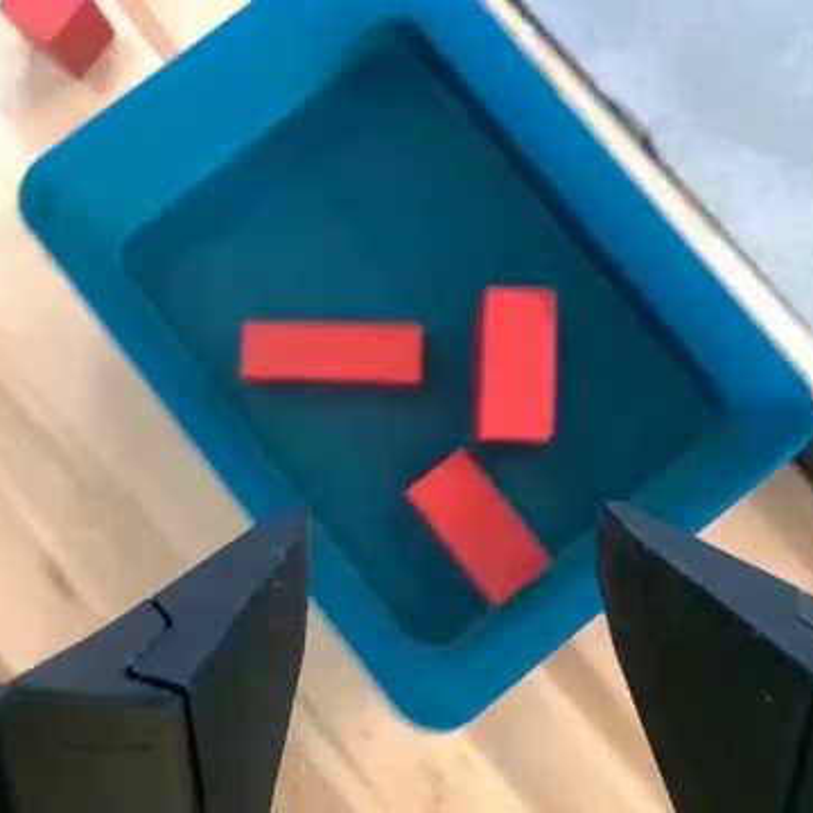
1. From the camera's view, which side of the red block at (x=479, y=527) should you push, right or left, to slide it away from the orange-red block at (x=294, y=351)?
Left.
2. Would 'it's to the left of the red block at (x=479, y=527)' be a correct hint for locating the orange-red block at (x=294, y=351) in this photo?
Yes.
